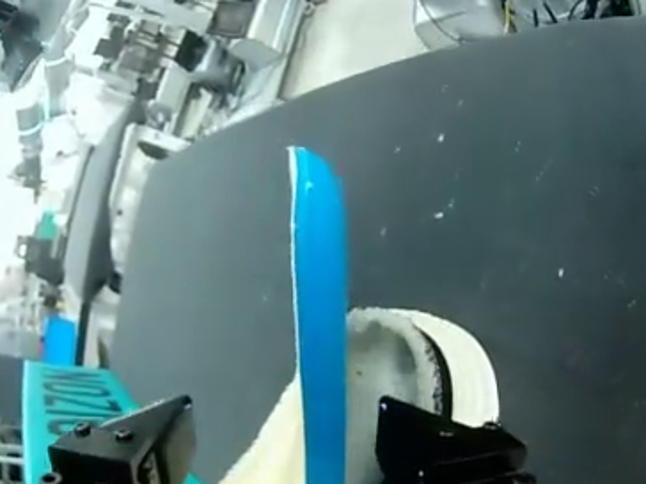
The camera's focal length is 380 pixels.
point <38, 256> or point <50, 119> nearer to camera point <50, 119>
Would you say point <169, 4> sits under 400 cm away from the camera? True or false? true
Quick one: depth of point <0, 289>? Report lengths in cm. Just the number. 368.3
